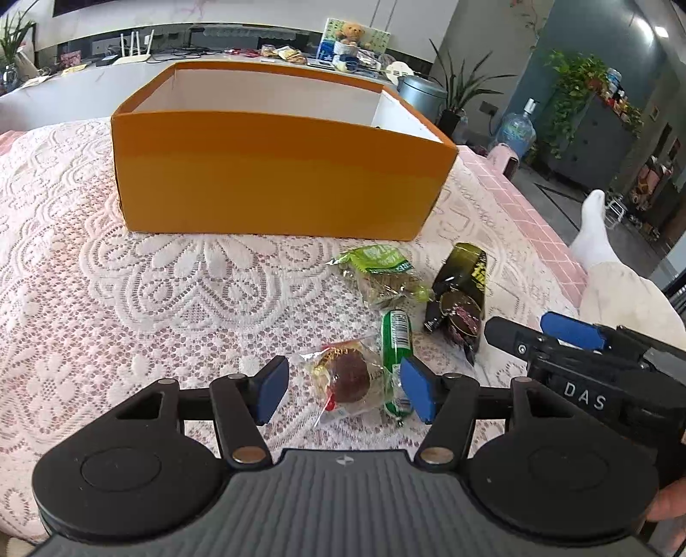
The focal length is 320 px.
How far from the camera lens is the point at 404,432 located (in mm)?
201

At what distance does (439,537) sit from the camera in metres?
0.04

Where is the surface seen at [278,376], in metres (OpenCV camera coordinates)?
(-0.026, 0.034, 0.119)

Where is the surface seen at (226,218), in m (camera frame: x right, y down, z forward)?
(-0.104, -0.060, 0.263)

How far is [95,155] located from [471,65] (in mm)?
2296

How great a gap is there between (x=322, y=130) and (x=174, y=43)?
1.79 m

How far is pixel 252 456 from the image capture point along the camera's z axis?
60 millimetres

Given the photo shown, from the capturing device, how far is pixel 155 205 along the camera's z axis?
0.23 m

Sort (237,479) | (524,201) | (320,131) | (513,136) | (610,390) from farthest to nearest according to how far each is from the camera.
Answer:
(513,136) > (524,201) > (320,131) > (610,390) > (237,479)

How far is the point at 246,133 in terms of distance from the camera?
0.681ft

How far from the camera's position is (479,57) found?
5.451ft

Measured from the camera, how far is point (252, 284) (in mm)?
250

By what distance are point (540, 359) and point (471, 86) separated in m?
2.15

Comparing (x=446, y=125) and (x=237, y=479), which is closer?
(x=237, y=479)

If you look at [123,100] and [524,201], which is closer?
[524,201]

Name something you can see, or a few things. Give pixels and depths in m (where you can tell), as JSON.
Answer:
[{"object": "orange box", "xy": [278, 180], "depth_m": 0.247}, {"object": "clear-wrapped round brown snack", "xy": [346, 376]}, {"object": "green stick pack", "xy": [396, 339], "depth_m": 0.221}, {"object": "green-topped clear bag", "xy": [380, 274]}]

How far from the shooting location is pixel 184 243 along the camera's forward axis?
0.26m

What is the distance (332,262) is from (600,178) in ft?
11.62
